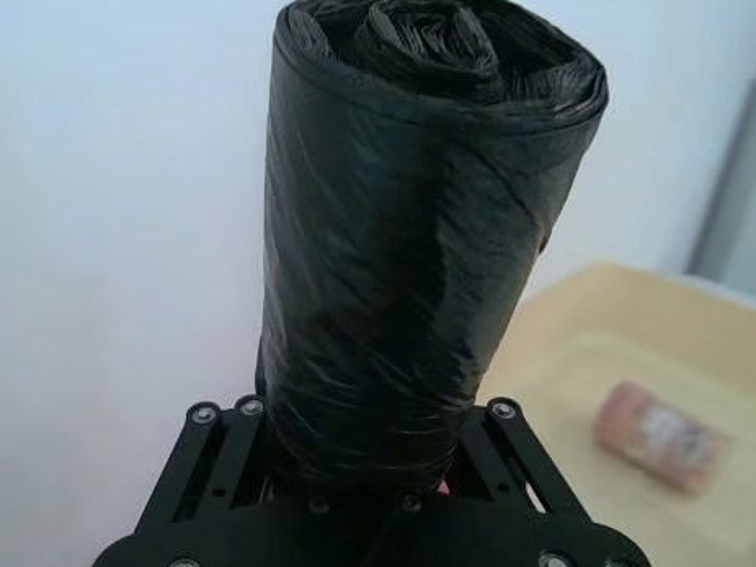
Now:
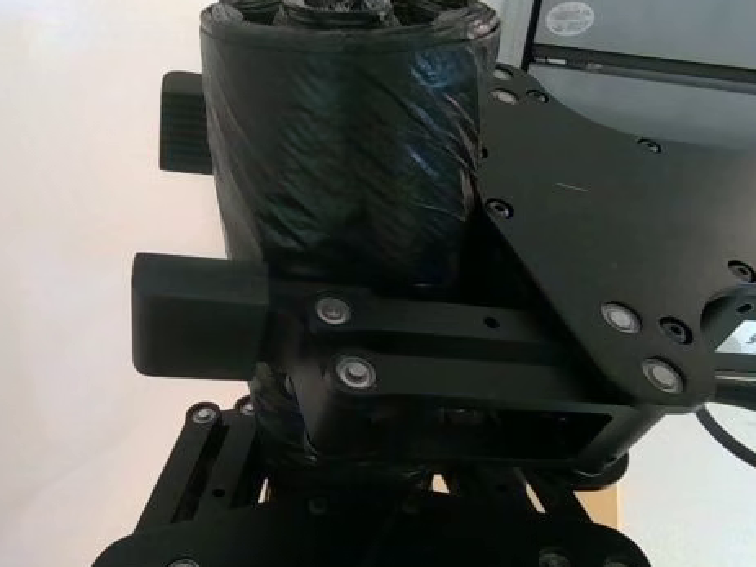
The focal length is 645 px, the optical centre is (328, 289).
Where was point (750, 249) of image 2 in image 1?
out of view
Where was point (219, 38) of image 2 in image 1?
on the gripper
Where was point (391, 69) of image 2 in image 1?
on the gripper
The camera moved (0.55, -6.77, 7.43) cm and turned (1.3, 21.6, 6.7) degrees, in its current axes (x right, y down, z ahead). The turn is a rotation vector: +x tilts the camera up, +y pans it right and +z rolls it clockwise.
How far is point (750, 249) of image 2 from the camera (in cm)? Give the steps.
Match in image 1: out of view, so can't triangulate
Estimated depth ≈ 11.7 cm
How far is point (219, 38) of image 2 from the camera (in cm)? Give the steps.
Match in image 1: it moves with the camera, so can't triangulate
Estimated depth ≈ 9.7 cm
